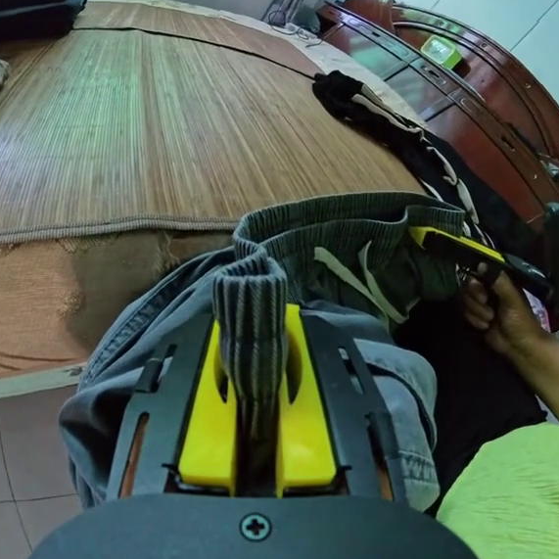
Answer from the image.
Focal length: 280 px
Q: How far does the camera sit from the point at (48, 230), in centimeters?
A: about 19.3cm
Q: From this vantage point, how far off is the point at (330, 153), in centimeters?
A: about 53.1cm
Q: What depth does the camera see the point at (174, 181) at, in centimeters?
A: about 29.1cm
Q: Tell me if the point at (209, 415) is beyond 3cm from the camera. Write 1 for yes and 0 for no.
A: 1
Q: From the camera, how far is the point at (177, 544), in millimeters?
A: about 35mm
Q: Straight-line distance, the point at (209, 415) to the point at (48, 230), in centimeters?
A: about 24.0cm
